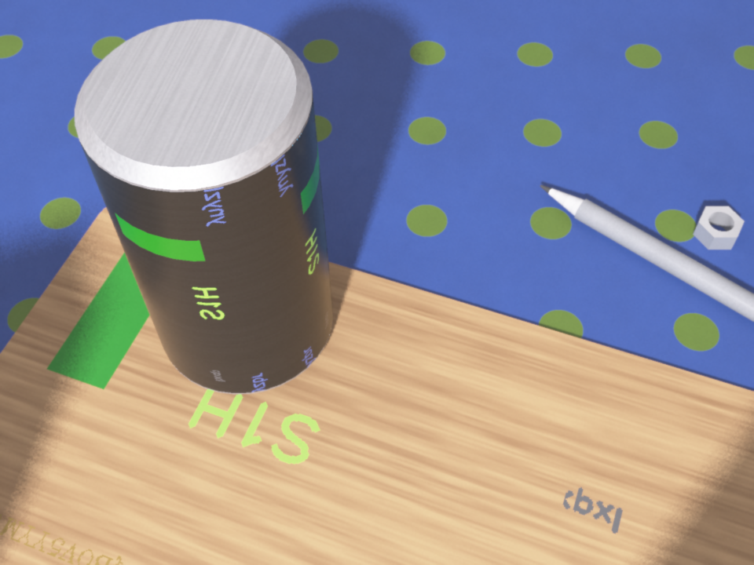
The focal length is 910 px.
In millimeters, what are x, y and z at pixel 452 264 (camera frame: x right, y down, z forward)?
(30, -7, 368)

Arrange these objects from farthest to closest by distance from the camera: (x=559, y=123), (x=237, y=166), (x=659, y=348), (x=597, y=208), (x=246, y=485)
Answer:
(x=559, y=123)
(x=597, y=208)
(x=659, y=348)
(x=246, y=485)
(x=237, y=166)

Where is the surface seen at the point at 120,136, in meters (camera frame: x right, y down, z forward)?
(-0.068, -0.039, 0.240)

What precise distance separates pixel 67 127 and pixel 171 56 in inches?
6.99

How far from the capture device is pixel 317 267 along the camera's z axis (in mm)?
300

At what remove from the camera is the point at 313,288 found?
0.30m

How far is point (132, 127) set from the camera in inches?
9.52

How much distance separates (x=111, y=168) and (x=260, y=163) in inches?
1.53

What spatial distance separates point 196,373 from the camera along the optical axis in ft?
1.06

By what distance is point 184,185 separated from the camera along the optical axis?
0.769 feet

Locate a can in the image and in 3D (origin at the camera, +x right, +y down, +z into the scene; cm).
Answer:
[215,197], at (-4.3, -2.2, 23.9)

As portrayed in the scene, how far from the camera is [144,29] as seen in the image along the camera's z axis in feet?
1.48

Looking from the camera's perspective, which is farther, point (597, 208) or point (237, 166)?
point (597, 208)

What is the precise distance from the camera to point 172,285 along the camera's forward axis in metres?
0.27

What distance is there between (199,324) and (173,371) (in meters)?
0.06

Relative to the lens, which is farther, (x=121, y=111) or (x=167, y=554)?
(x=167, y=554)

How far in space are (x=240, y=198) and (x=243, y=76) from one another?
0.04 meters

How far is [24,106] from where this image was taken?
422 millimetres
